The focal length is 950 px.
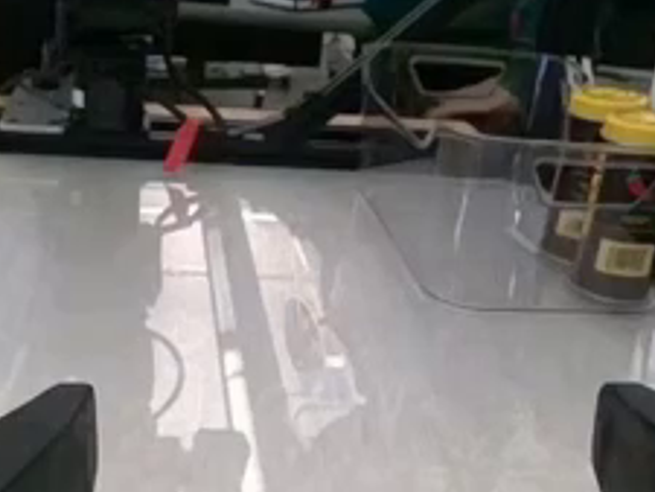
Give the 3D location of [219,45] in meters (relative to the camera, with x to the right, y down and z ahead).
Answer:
(-0.130, -0.237, 1.111)

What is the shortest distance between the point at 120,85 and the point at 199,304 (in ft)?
0.894

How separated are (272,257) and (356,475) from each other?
222mm

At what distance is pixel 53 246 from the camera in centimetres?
57.2

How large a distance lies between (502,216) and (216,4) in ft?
2.185

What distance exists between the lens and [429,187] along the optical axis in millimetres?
590

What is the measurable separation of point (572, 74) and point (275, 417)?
0.454m

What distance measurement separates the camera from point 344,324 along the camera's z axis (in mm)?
519

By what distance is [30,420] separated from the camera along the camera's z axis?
0.092 meters

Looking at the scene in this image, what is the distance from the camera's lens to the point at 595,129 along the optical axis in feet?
1.955

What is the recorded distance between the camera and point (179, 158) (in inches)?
28.54

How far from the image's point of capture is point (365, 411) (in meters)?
0.442

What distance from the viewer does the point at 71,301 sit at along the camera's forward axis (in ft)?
1.657

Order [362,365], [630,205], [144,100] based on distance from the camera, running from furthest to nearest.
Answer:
[144,100] → [630,205] → [362,365]

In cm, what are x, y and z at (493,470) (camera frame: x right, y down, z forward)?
(7.0, 9.6, 40.9)

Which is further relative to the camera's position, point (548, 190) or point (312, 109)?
point (312, 109)

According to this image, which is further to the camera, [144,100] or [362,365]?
[144,100]

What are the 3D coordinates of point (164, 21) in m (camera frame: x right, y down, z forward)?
(-0.124, -0.169, 0.707)

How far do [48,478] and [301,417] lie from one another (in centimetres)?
34.9

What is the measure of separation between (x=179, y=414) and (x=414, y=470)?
0.107m

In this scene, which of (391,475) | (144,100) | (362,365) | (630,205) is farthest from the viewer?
(144,100)

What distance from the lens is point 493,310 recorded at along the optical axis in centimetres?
56.5
